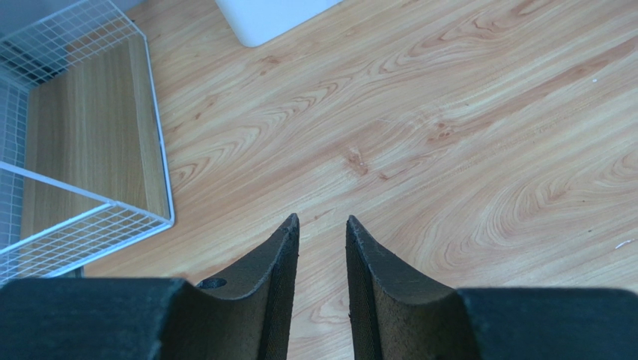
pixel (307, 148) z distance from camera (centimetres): 34.6
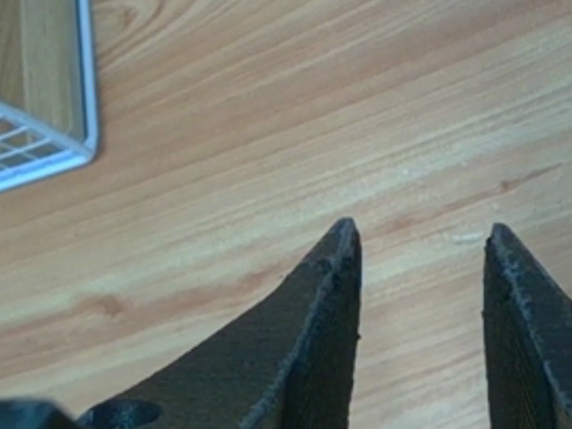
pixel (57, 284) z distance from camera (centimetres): 35.3
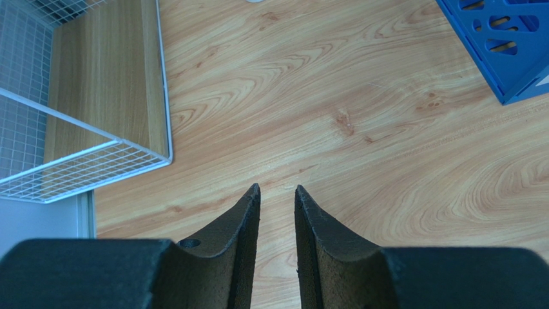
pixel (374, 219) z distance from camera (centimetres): 26.1
